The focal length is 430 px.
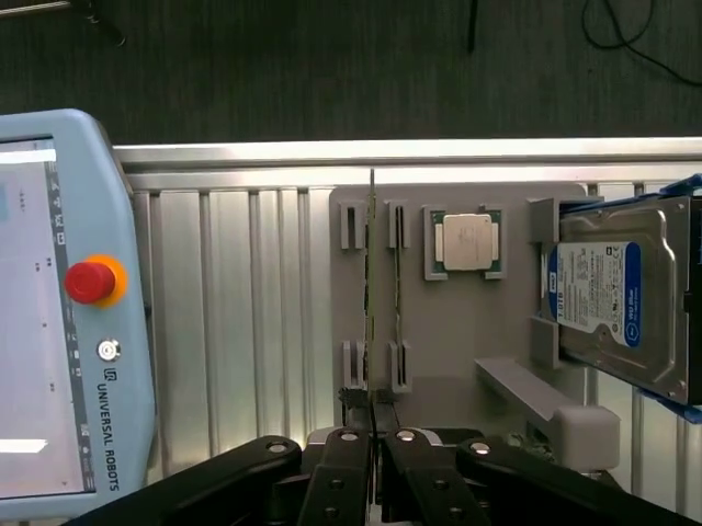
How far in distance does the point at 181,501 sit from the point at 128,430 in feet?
0.899

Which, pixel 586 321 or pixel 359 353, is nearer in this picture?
pixel 586 321

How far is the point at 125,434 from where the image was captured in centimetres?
30.8

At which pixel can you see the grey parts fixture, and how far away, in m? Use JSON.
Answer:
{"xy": [450, 351], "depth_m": 0.348}

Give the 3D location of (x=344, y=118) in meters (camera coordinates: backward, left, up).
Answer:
(-1.189, 0.014, 0.412)

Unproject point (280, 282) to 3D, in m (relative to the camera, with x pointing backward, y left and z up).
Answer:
(-0.352, 0.057, -0.011)

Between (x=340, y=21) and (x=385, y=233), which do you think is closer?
(x=385, y=233)

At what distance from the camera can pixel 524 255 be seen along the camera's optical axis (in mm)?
348

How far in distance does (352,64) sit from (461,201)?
0.987 meters

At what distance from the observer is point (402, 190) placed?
13.57 inches

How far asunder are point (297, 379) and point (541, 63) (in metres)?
1.236

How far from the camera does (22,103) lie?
1.142 m

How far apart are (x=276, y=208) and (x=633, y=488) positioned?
1.269 ft

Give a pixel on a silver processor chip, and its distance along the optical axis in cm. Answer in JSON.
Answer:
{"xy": [466, 240], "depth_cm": 33.2}

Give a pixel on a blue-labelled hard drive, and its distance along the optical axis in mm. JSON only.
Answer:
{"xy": [614, 301], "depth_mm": 252}

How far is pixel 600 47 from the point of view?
1.221 metres

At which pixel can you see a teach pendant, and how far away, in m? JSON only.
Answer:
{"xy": [66, 308], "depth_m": 0.310}

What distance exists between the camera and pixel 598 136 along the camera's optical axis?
1222 mm

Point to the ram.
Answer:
[373,285]

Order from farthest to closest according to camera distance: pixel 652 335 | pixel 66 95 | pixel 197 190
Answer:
pixel 66 95, pixel 197 190, pixel 652 335

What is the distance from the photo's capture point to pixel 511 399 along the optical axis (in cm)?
28.4

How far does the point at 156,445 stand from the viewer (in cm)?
35.3
